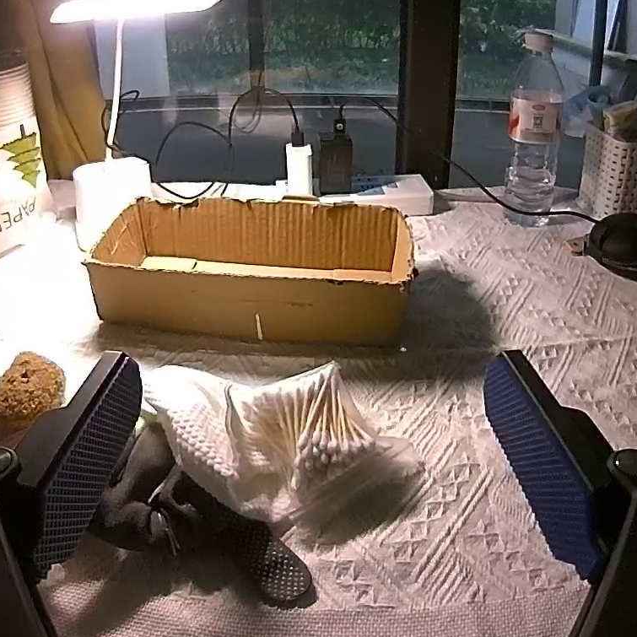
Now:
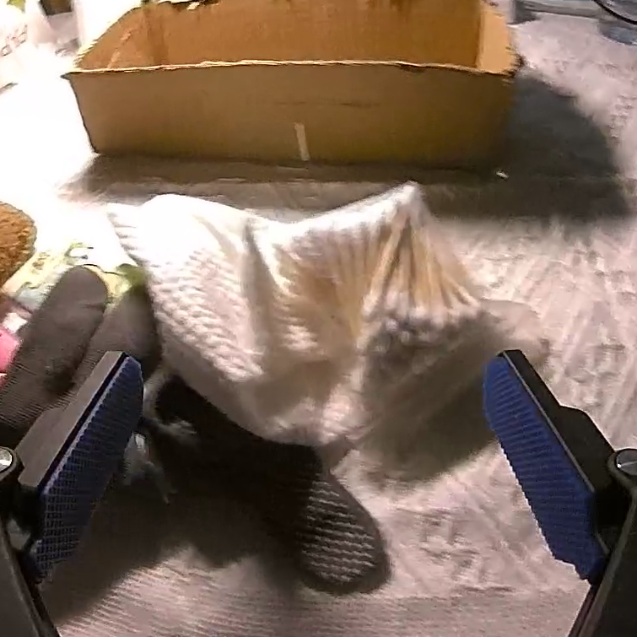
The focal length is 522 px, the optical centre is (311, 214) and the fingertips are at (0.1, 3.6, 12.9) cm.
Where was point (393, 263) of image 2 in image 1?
[317, 414]
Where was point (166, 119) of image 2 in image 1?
[159, 304]
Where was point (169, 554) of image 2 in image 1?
[177, 587]
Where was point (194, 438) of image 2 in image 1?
[195, 514]
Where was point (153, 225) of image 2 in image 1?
[164, 386]
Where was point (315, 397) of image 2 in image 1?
[268, 494]
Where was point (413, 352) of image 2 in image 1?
[329, 467]
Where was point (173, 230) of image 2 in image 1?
[179, 390]
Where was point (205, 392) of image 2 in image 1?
[204, 486]
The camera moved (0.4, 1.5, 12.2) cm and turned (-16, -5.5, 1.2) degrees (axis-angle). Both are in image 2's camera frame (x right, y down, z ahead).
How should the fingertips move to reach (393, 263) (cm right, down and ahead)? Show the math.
Match in image 1: (317, 414)
Lens distortion: small
Corrected for the turn = (317, 414) rotated by (16, 5.5, -1.2) degrees = (368, 259)
Disparity in x = 368 - 393 = -25 px
Pixels from centre = 368 - 311 = 57 px
Depth = (focal length * move right - pixels from centre * move ahead) / disparity = (522 * 0.4 - 57 * 12.2) / (-25) = (208.8 - 695.4) / (-25) = -486.6 / (-25) = 19.5 cm
Right of the camera = (x - centre x) * depth / focal length = (393 - 311) * 19.5 / 522 = 3.1 cm
Down from the camera = (y - centre y) * depth / focal length = (263 - 214) * 19.5 / 522 = 1.8 cm
Offset = (right, down, depth) - fingertips = (3.1, 1.8, 19.5) - (0.1, 3.6, 12.9) = (3.0, -1.8, 6.6) cm
If I closed now, would that point be between the fingertips? no
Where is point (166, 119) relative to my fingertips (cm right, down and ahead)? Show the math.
Match in image 1: (159, 304)
Lens distortion: small
Corrected for the turn = (159, 304) rotated by (16, 5.5, -1.2) degrees = (214, 159)
Disparity in x = 214 - 166 = 48 px
Pixels from centre = 214 - 311 = -97 px
Depth = (focal length * move right - pixels from centre * move ahead) / disparity = (522 * 0.4 - (-97) * 12.2) / 48 = (208.8 - (-1183.4)) / 48 = 1392.2 / 48 = 29.0 cm
Right of the camera ≈ -8.4 cm
Down from the camera ≈ -5.5 cm
Offset = (right, down, depth) - fingertips = (-8.4, -5.5, 29.0) - (0.1, 3.6, 12.9) = (-8.5, -9.1, 16.1) cm
If I closed now, would that point be between the fingertips? no
